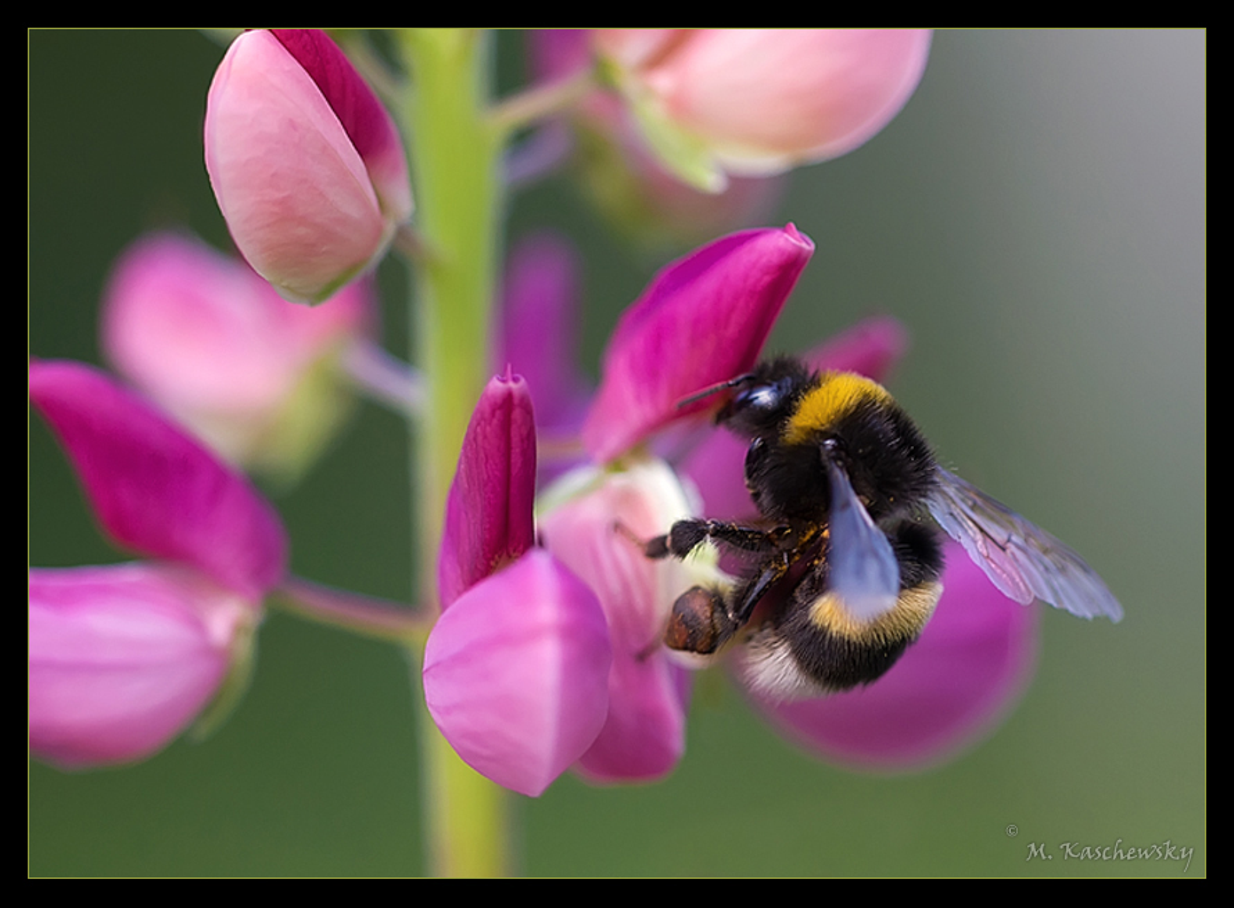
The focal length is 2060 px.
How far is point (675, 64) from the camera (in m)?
0.102
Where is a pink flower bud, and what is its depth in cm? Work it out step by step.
Pixel: (766, 90)
Opposite edges: (624, 90), (915, 85)
Size in pixels = √((915 − 624)² + (90 − 85)²) = 291 px
Real size ≈ 1.4 cm
Depth = focal length × real size / size in pixels = 2060 × 1.4 / 291 = 9.9 cm
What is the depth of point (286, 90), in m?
0.087
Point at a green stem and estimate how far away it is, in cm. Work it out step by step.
Pixel: (455, 376)
Opposite edges: (448, 29), (455, 875)
Size in pixels = √((455 − 448)² + (875 − 29)²) = 846 px
Real size ≈ 4.3 cm
Depth = focal length × real size / size in pixels = 2060 × 4.3 / 846 = 10.5 cm
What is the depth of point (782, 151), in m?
0.101
